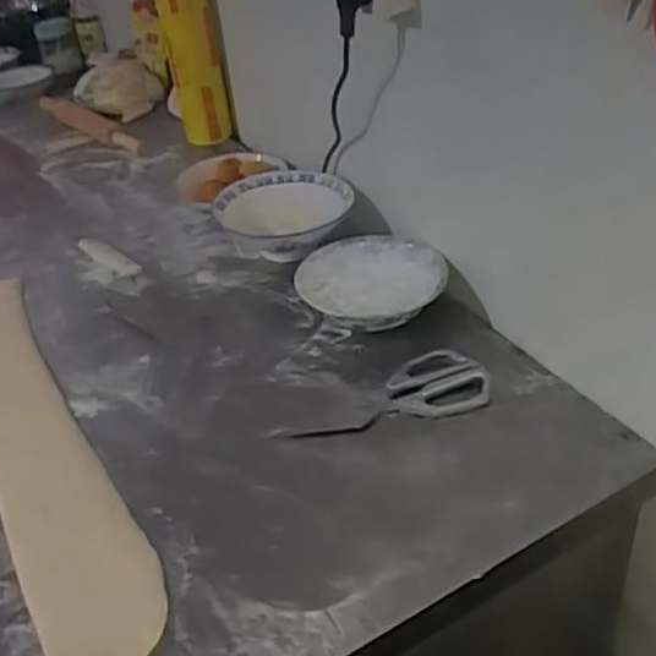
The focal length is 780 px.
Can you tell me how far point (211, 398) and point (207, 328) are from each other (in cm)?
12.0

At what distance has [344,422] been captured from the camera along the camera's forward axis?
803 millimetres

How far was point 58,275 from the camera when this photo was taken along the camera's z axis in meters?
1.086

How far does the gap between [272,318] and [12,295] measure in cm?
35.2

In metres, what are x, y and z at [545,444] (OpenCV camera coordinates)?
(0.213, 0.115, 0.767)

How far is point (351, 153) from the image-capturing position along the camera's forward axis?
3.623 ft

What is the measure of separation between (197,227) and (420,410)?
18.61 inches

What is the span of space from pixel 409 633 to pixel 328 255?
0.482m

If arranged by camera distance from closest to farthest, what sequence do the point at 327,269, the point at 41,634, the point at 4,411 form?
1. the point at 41,634
2. the point at 4,411
3. the point at 327,269

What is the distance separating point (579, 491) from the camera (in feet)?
2.344

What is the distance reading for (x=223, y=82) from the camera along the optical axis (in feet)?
4.168

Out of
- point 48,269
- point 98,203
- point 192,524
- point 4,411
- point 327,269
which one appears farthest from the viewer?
point 98,203

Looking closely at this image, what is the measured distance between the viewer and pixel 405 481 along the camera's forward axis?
0.746 meters

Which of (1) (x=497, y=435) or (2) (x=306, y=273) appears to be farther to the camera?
(2) (x=306, y=273)

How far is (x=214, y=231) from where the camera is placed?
1102 millimetres

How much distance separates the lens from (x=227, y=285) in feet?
3.346

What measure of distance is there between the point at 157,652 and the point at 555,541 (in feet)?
1.151

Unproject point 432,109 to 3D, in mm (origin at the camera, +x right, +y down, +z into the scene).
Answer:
(143, -297, 1063)

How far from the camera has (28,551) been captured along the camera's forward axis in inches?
27.84

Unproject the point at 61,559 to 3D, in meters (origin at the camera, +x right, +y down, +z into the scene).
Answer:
(-0.237, 0.207, 0.700)

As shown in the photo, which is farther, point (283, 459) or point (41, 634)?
point (283, 459)

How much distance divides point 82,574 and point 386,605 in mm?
266

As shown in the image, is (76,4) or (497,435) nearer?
(497,435)
